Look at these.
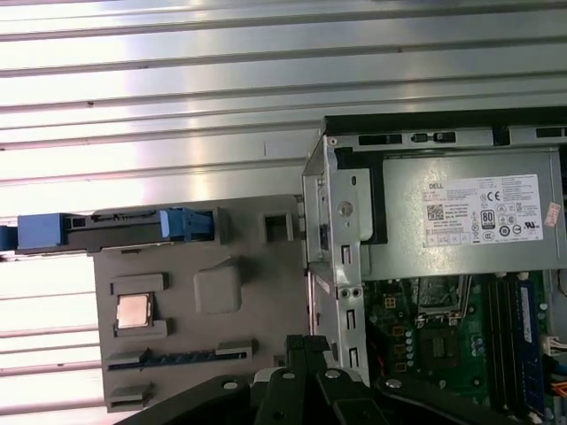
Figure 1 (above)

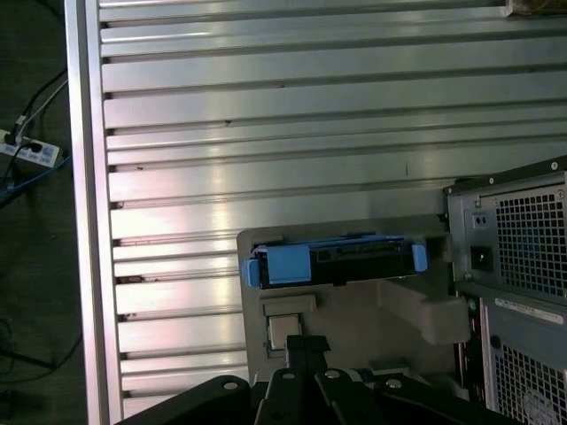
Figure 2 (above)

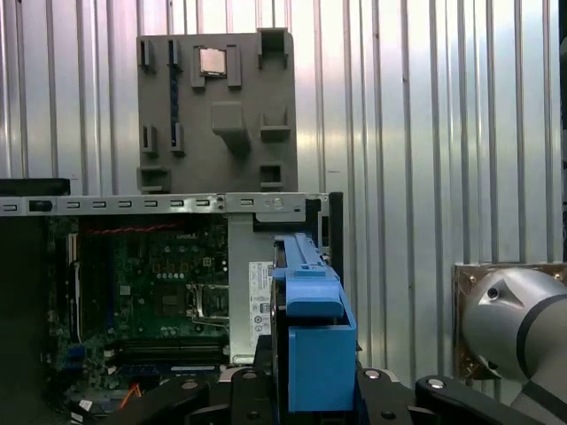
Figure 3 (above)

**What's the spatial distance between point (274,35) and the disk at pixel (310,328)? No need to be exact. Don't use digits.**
Four hundred twenty-four millimetres.

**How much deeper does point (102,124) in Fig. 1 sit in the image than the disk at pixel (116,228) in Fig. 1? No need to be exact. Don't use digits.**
One hundred fifty-nine millimetres.

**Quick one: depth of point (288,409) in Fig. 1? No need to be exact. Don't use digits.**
Ninety millimetres.

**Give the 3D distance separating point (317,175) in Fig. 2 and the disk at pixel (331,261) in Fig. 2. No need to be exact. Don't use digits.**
One hundred seventy-five millimetres.

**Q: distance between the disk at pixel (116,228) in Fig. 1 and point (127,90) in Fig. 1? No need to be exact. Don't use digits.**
Two hundred twenty-seven millimetres.

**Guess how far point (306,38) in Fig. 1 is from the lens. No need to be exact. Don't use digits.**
Three hundred eighty-nine millimetres.

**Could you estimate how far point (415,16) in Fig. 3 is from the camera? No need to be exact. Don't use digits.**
Four hundred eighty millimetres.

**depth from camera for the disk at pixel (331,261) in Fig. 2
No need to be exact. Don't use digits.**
Two hundred twenty-one millimetres.

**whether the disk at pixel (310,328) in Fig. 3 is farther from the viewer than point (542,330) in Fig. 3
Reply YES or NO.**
NO.

